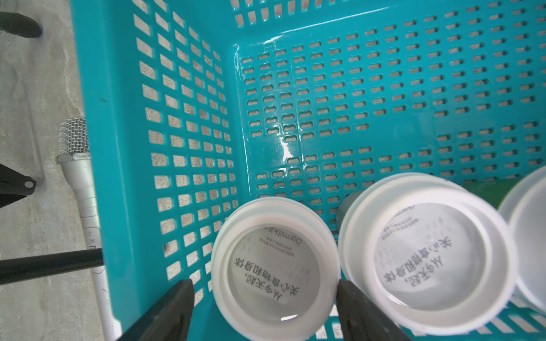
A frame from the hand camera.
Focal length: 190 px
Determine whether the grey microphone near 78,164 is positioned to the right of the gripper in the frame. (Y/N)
N
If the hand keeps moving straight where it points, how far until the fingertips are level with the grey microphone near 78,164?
approximately 7.5 centimeters
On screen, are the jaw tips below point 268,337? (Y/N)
N
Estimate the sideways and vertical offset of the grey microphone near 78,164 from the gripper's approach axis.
left by 14.6 centimeters, then up by 2.9 centimeters
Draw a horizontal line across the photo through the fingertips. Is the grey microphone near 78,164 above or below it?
above
